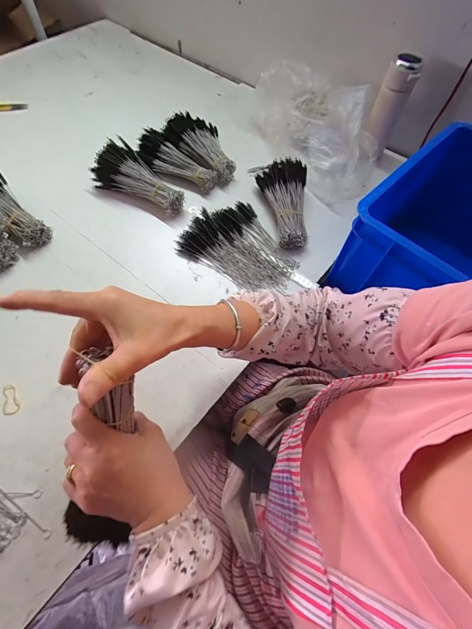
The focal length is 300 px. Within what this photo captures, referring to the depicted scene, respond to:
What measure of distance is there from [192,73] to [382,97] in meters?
0.617

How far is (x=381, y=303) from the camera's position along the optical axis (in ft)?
0.985

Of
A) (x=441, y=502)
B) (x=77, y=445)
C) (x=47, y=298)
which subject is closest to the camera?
(x=441, y=502)

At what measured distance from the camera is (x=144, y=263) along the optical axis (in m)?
0.602

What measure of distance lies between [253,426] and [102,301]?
321 mm

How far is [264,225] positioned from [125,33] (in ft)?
3.382

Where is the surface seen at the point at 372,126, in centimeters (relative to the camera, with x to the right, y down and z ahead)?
(32.5, -44.7, 72.0)

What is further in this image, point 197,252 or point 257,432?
point 197,252

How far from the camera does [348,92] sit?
2.117ft

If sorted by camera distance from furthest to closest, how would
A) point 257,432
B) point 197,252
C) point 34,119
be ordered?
point 34,119
point 197,252
point 257,432

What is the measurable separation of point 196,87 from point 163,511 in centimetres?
108.5

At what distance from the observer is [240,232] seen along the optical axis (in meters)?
0.627

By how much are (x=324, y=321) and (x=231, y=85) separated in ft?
3.118

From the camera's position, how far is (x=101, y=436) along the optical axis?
0.259 m

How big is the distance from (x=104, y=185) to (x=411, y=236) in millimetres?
743

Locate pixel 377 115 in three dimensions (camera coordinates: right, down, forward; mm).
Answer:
(324, -457, 695)

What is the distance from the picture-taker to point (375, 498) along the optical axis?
20.7 centimetres

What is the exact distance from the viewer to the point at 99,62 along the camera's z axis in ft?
3.128

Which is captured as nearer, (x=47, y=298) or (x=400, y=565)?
(x=400, y=565)

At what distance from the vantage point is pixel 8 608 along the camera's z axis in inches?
13.87

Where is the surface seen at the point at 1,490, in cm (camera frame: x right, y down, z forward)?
(-31.2, 23.4, 40.3)

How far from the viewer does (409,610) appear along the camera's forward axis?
15.8 centimetres

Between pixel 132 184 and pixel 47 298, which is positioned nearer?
pixel 47 298
